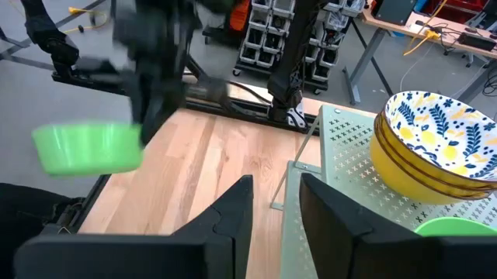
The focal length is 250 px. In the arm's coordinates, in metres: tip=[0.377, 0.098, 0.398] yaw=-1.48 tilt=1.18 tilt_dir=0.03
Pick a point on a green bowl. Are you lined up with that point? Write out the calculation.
Green bowl: pixel (446, 225)
Where the gripper would land if lowered straight down: below the picture
Error right in the picture ≈ 0.157 m
Error up in the picture ≈ 0.030 m
Picture right, in the arm's axes = (cos(yaw), sin(yaw)) = (cos(-1.48), sin(-1.48)) = (0.091, -0.996)
Picture up, in the arm's axes = (-sin(yaw), cos(yaw)) = (0.996, 0.091)
Move = error right × picture right + error up × picture up = 0.157 × (0.091, -0.996) + 0.030 × (0.996, 0.091) = (0.044, -0.154) m
New position = tip + move = (0.377, 0.098) + (0.044, -0.154) = (0.421, -0.056) m
Length of the move = √(0.044² + (-0.154)²) = 0.160 m
Lined up (within 0.02 m)? 0.160 ≥ 0.02, so no
